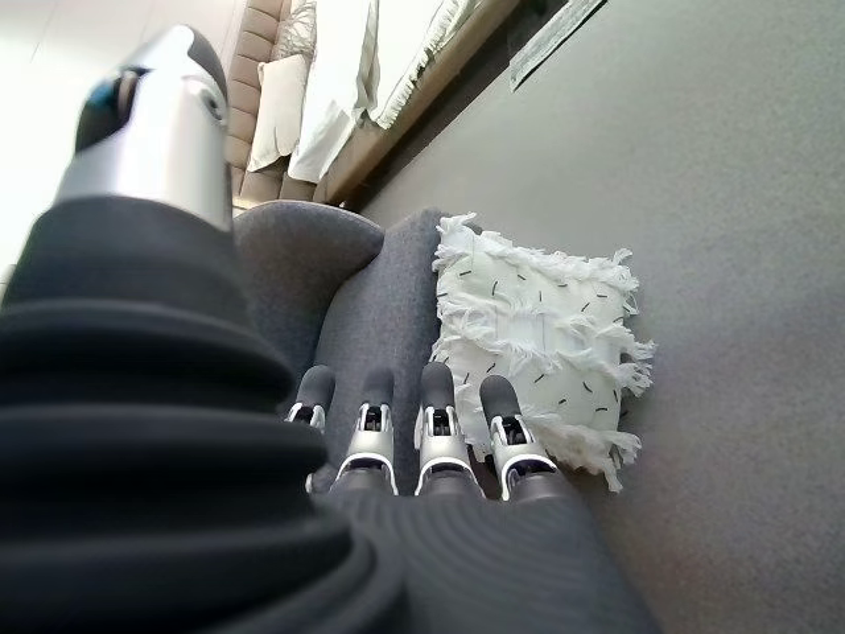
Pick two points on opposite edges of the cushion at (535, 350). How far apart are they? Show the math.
Physical size ~ 38.4 cm
Opposite edges: (440, 328), (651, 378)
Size in the image = sqrt((651 - 440)**2 + (378 - 328)**2) = 217 px
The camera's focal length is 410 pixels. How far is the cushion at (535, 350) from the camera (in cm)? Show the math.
Depth = focal length * physical size / size in the image = 410 * 38.4 / 217 = 72.6 cm
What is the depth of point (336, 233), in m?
0.99
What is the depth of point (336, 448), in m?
0.87
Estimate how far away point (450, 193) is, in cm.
154.2
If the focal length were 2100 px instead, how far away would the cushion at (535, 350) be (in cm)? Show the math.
Depth = focal length * physical size / size in the image = 2100 * 38.4 / 217 = 371.6 cm
